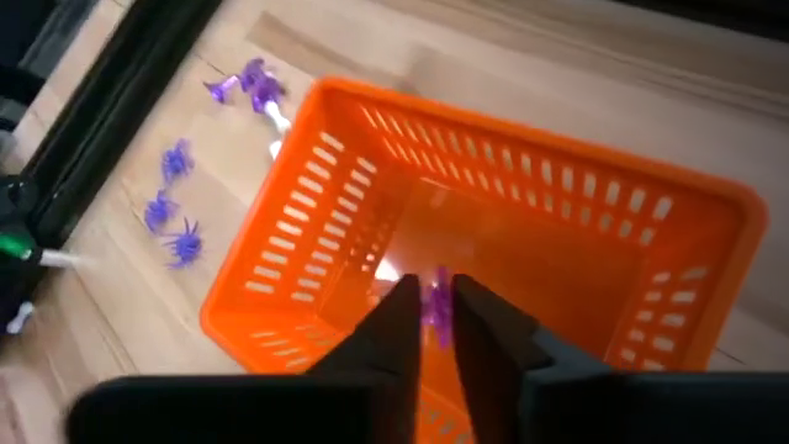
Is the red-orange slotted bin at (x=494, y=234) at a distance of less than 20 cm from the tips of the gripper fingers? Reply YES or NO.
YES
